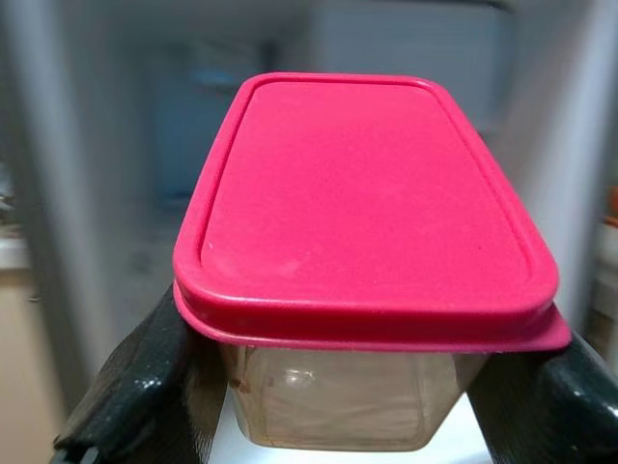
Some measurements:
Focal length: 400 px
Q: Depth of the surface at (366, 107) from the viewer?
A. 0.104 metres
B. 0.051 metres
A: A. 0.104 metres
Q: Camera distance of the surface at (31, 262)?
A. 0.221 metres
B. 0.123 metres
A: A. 0.221 metres
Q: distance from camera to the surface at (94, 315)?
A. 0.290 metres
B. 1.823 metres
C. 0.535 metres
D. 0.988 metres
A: A. 0.290 metres
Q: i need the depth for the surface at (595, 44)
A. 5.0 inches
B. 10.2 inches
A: B. 10.2 inches
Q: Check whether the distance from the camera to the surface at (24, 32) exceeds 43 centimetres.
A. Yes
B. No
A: B. No
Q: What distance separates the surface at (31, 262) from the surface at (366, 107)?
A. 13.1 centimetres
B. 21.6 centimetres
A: B. 21.6 centimetres
